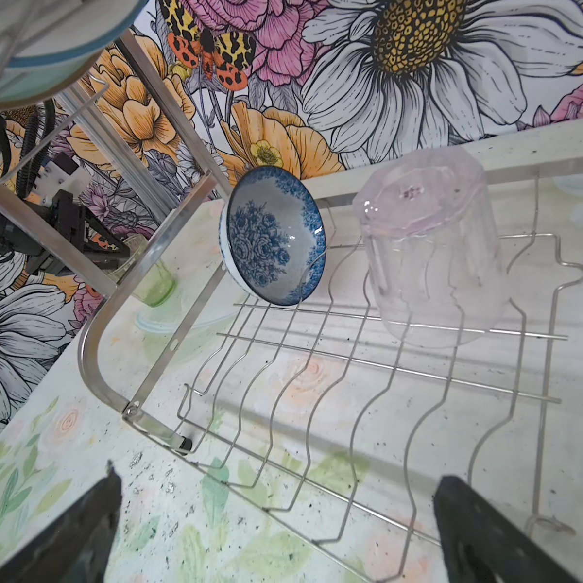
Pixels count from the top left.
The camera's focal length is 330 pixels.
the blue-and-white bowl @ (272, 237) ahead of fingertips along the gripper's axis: 27.8 cm
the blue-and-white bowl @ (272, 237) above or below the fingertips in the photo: above
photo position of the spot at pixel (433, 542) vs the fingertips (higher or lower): lower
